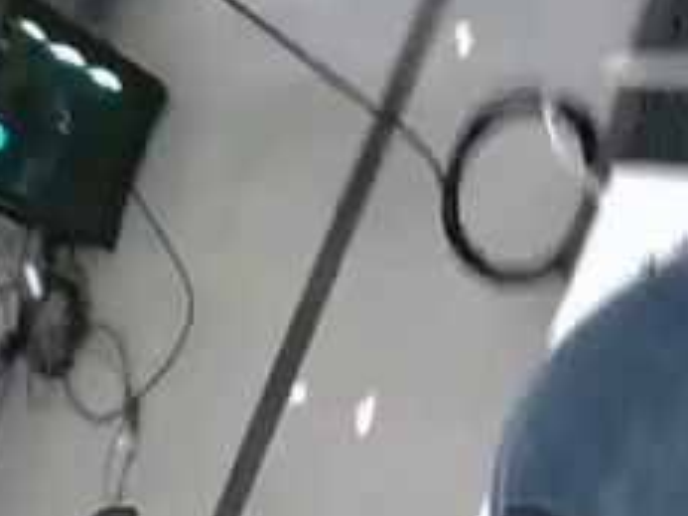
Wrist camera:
the camera and the point at (126, 249) more than 340 centimetres apart? True or false? Answer: False
The point at (153, 454) is how far from the point at (346, 240) in cm? Answer: 61 centimetres
Roughly how far is the point at (46, 487) from the point at (126, 249) in the actual scene in cm? Answer: 61 centimetres
How far is the point at (153, 454) from me, looking through this camera in cm? Answer: 198 centimetres
Guess how far the point at (346, 240) is from the lens. Answer in cm. Answer: 187 centimetres
